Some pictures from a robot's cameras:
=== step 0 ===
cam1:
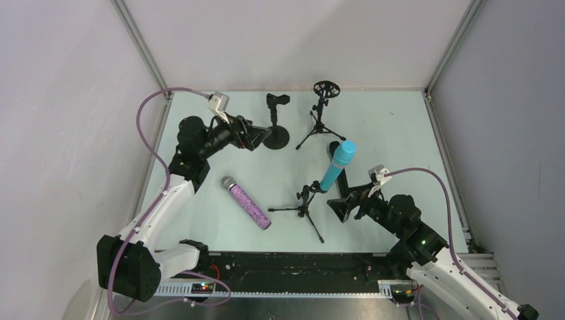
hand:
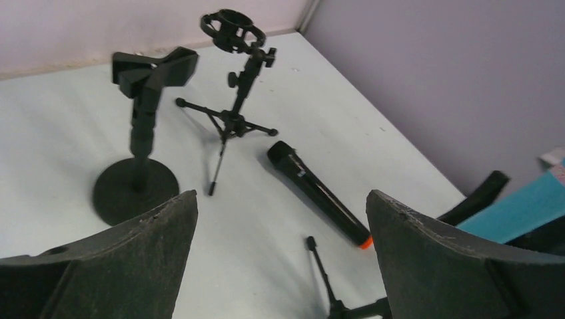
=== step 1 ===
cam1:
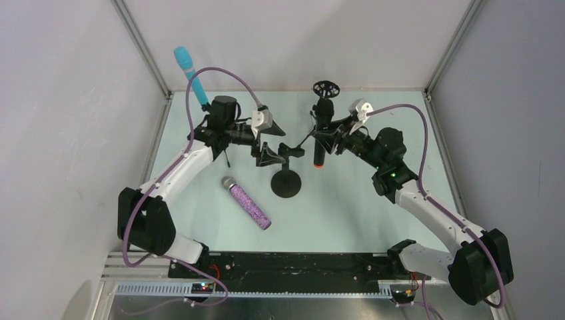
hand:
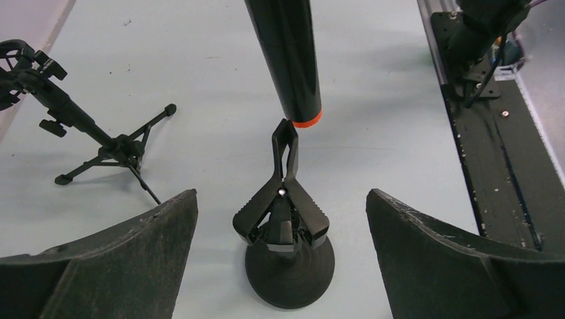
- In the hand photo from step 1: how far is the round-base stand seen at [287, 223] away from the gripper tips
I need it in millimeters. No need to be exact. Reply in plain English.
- The gap between the jaw tips and the round-base stand seen at [287, 223] is about 17mm.
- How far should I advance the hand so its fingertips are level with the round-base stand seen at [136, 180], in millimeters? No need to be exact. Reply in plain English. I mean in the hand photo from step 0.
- The forward distance from the fingertips along the gripper's pointing direction to the round-base stand seen at [136, 180] is 136mm.
